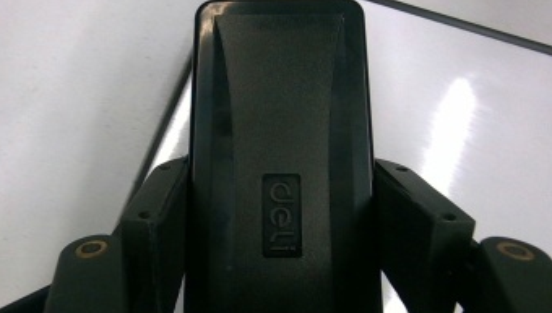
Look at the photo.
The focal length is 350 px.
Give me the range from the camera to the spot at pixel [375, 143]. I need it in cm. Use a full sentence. Relative to the camera, the spot at pixel [375, 143] sits at a depth of 12.6 cm.
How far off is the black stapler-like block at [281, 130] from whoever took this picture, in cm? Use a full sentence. The black stapler-like block at [281, 130] sits 8.4 cm from the camera.
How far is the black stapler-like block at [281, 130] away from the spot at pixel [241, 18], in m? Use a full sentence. Measured point to point, the black stapler-like block at [281, 130] and the spot at pixel [241, 18] are 0.031 m apart.
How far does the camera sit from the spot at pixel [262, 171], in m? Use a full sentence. Relative to the camera, the spot at pixel [262, 171] sits at a depth of 0.082 m.
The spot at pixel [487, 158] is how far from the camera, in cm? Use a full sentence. The spot at pixel [487, 158] is at a depth of 12.6 cm.
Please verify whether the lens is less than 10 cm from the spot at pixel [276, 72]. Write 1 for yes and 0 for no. 1
